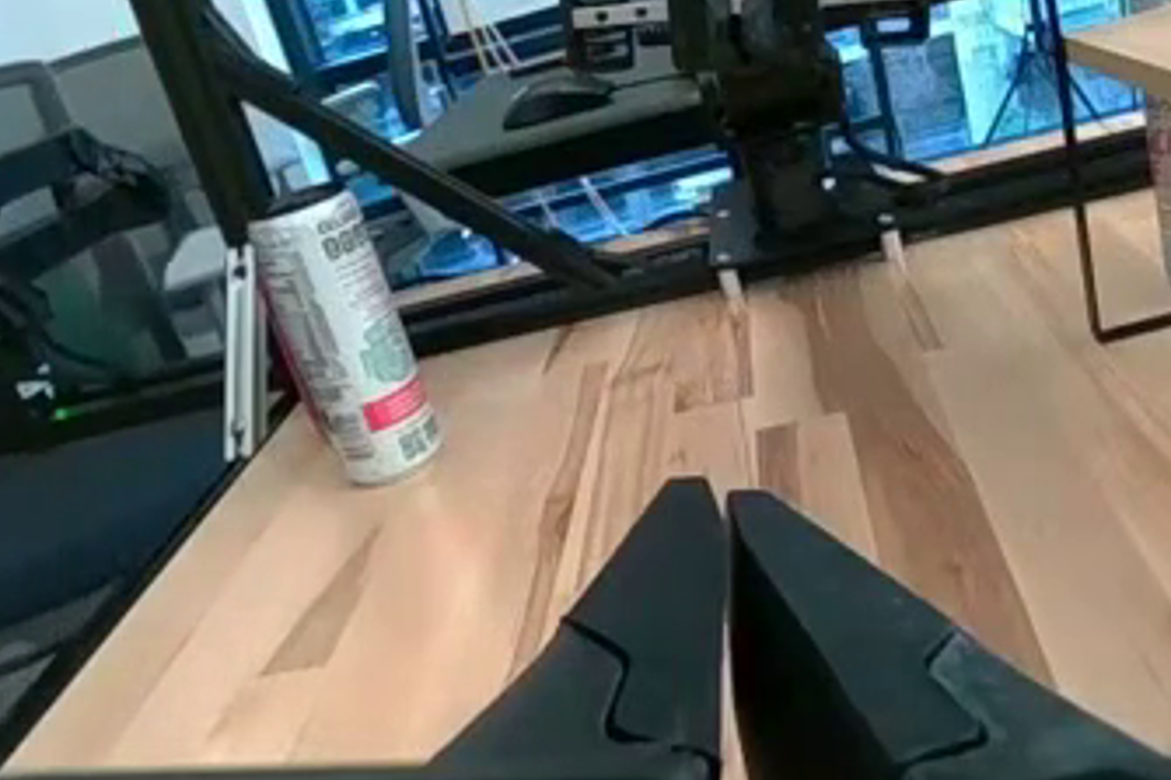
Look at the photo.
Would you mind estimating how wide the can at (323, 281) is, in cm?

5.9 cm

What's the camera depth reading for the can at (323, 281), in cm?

57.3 cm

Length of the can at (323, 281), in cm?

15.8 cm

